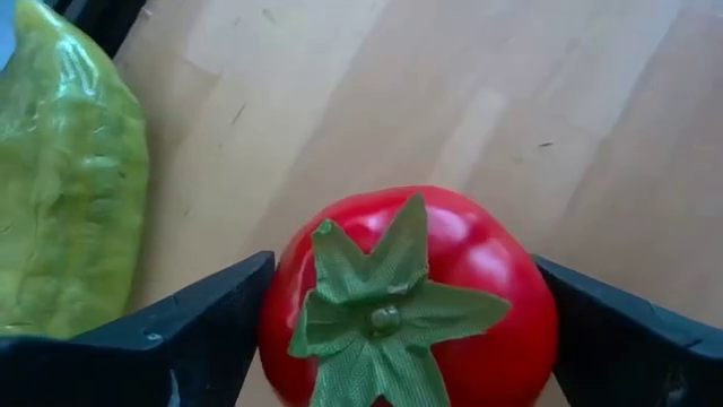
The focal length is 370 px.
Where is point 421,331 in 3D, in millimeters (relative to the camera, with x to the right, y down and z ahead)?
(11, 23, 69)

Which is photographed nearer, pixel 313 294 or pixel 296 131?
pixel 313 294

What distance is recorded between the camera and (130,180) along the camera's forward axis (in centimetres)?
13.3

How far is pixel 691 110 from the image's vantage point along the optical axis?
11.8 centimetres

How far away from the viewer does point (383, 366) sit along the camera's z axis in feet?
0.22

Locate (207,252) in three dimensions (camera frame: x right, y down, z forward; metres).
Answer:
(-0.062, 0.018, 0.145)

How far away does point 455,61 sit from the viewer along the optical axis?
134 mm

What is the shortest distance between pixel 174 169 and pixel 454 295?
130mm

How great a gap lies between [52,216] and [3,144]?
0.03m

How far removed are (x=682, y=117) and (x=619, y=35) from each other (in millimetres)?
34

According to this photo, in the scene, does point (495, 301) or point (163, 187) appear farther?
point (163, 187)

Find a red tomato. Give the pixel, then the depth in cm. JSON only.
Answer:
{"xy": [408, 300], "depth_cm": 7.1}

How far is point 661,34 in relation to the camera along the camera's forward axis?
0.401 ft

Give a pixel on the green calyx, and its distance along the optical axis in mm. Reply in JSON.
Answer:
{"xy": [384, 311], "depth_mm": 70}

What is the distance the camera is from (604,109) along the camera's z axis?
0.404 ft

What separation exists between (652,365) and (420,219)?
0.05m

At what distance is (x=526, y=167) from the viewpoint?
126 mm

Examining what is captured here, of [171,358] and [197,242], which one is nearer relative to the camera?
[171,358]

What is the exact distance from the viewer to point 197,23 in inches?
6.16
